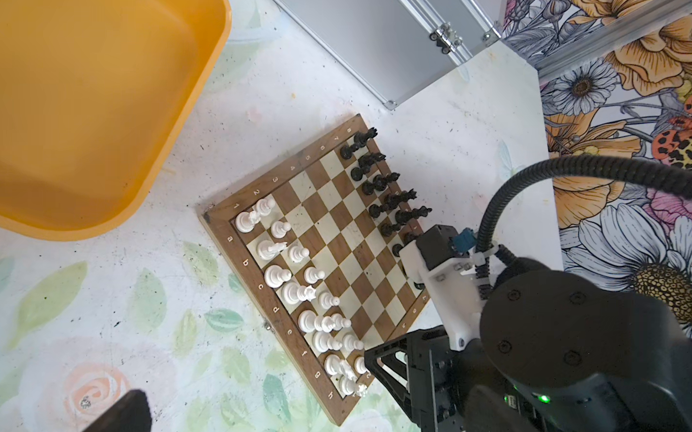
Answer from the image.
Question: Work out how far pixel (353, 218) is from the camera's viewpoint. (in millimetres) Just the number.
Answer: 385

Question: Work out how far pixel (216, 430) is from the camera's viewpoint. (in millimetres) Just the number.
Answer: 267

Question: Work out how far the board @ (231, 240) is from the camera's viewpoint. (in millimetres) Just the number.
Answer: 289

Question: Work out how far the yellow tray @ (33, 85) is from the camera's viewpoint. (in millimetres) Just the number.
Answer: 227

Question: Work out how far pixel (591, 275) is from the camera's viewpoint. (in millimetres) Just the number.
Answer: 763

